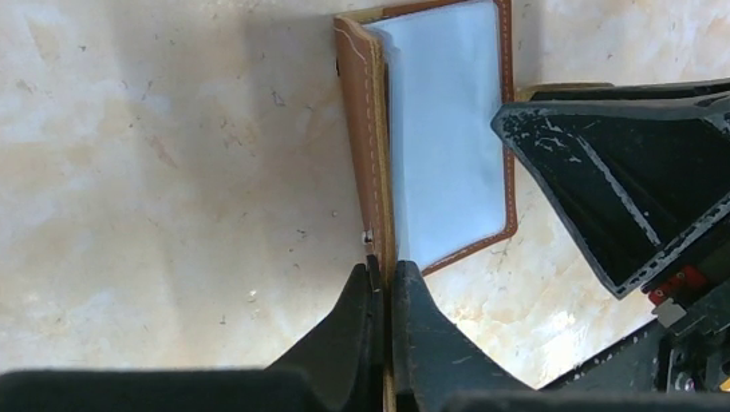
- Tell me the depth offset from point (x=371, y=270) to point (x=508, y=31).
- 3.6 inches
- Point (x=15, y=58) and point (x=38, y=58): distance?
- 0.2 inches
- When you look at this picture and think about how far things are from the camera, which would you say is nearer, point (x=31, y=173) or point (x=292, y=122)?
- Point (x=31, y=173)
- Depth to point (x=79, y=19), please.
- 5.9 inches
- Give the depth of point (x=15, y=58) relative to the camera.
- 5.7 inches
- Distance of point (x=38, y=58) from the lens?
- 5.8 inches
